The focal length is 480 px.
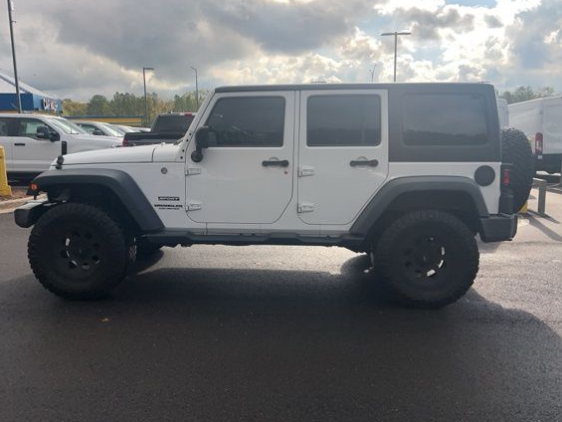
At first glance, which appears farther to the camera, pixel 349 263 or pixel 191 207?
pixel 349 263

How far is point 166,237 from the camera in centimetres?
453

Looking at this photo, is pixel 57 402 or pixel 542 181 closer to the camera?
pixel 57 402

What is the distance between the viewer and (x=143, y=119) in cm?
5100

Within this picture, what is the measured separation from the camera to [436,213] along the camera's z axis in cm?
435

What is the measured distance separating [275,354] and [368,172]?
1811 mm

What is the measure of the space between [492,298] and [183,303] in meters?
3.03

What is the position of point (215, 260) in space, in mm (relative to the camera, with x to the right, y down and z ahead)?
(-842, 629, 6137)

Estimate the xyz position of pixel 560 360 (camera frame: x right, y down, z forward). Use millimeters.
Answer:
(2001, 1071, 3492)

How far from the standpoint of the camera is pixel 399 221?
4.37 metres

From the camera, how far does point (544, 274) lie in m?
5.56

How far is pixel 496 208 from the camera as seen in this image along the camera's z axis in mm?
4395

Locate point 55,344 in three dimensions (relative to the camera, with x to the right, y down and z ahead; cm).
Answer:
(-173, 103, 367)

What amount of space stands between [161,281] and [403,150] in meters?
2.91

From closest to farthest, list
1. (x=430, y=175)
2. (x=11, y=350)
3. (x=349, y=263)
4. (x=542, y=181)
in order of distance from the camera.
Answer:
(x=11, y=350), (x=430, y=175), (x=349, y=263), (x=542, y=181)

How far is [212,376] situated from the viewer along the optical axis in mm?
3227

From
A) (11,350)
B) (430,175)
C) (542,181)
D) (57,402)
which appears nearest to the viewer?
(57,402)

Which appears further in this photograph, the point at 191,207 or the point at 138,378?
the point at 191,207

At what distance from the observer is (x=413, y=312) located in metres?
4.44

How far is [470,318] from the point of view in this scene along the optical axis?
14.0 feet

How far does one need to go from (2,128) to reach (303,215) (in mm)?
10823

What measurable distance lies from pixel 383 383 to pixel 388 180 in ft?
6.02

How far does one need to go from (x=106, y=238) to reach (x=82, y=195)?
580 mm
